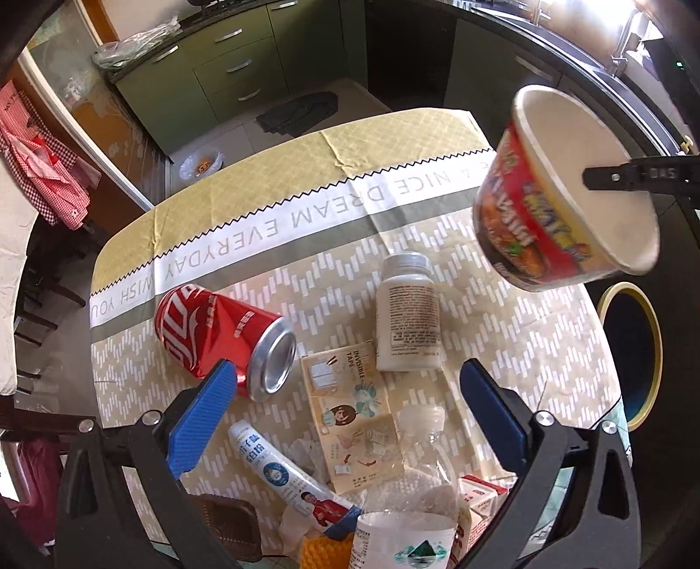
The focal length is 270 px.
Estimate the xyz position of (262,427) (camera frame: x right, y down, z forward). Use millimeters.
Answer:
(-72, 119, 198)

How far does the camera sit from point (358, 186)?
0.877 ft

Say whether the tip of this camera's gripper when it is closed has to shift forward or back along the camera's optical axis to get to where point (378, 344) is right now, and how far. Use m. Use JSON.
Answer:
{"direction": "forward", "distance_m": 0.053}

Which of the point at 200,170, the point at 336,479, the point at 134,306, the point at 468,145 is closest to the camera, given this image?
the point at 336,479

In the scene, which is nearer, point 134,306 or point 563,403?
point 563,403

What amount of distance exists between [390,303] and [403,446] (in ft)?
0.384

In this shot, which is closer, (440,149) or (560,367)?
(560,367)

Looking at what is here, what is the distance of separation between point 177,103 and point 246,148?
0.541m

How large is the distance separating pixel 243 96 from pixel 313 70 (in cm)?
46.5

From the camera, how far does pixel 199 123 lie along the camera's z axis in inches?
48.39

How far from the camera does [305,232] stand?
0.254 m

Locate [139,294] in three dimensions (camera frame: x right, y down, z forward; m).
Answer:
(-0.246, 0.009, 0.249)

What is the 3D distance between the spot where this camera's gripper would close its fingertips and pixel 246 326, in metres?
0.073

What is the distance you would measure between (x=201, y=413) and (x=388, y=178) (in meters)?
0.267

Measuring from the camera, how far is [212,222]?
10.58 inches

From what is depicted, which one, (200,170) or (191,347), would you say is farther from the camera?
(200,170)

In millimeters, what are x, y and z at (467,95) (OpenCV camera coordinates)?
(420, -671, 694)

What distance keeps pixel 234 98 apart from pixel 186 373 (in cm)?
163.8

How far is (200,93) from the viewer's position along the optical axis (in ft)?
3.458

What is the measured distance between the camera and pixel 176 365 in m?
0.218

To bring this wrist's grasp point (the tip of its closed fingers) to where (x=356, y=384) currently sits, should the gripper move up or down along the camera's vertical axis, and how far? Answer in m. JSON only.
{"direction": "down", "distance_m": 0.036}

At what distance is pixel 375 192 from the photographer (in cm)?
26.3

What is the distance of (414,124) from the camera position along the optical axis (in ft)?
0.975

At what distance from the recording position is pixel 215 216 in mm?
270

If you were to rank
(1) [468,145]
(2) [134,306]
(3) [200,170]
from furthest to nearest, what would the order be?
1. (3) [200,170]
2. (1) [468,145]
3. (2) [134,306]

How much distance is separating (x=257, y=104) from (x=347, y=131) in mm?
1509

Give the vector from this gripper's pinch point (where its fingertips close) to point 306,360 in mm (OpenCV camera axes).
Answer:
(-30, 18, 58)
